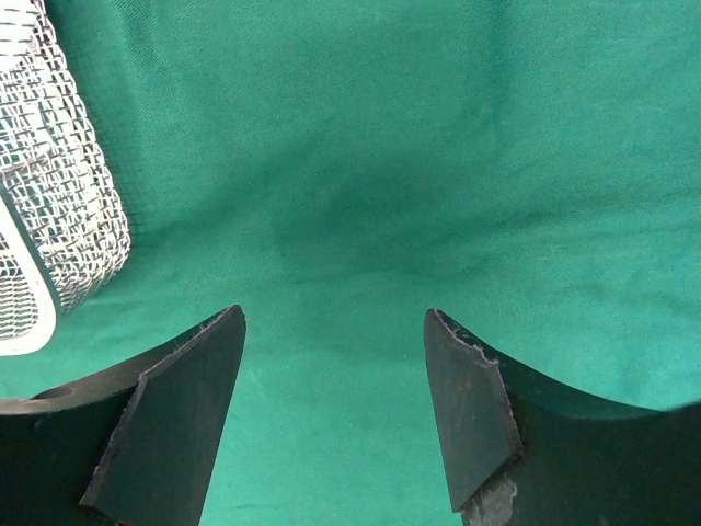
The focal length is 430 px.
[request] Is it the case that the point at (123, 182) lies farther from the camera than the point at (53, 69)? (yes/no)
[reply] yes
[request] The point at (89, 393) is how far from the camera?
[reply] approximately 2.8 inches
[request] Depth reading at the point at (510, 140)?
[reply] approximately 6.7 inches
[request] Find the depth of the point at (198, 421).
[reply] approximately 4.1 inches
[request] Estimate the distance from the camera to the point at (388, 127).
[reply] approximately 6.9 inches
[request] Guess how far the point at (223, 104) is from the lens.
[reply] approximately 7.1 inches
